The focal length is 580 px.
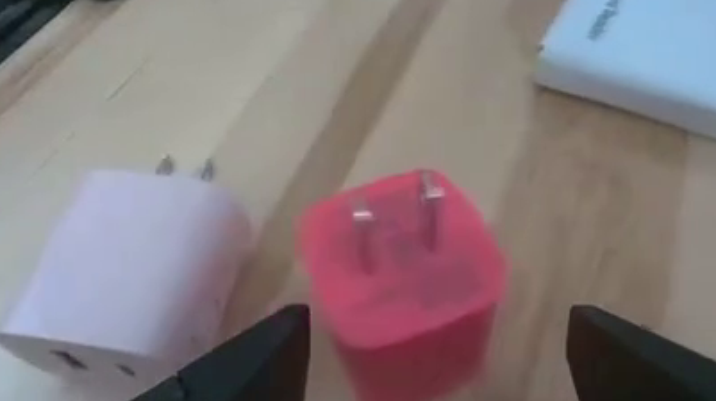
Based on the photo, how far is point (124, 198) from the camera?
0.447 ft

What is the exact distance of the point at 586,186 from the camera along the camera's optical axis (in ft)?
0.523

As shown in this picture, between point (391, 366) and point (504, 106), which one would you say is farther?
point (504, 106)

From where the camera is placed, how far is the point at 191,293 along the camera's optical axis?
12.4 centimetres

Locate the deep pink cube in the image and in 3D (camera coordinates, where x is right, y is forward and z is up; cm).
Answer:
(402,284), at (0.8, 10.5, -1.5)

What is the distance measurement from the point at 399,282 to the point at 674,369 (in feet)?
0.154

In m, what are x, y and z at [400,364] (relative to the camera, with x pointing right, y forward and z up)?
(0.008, 0.107, -0.031)

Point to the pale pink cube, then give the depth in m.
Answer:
(133, 275), 0.122 m

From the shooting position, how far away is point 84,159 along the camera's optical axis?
0.185 meters

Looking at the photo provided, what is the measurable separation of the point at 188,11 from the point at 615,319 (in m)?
0.197

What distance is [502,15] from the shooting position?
0.691 feet

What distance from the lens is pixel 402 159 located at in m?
0.172

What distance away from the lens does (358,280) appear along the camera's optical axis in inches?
4.15

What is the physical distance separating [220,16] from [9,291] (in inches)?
4.86

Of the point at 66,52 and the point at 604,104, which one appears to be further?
the point at 66,52

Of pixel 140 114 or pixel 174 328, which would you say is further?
pixel 140 114

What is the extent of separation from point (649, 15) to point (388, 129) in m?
0.089

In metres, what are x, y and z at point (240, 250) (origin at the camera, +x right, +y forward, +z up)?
(-0.029, 0.145, -0.013)

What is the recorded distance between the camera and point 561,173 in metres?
0.163
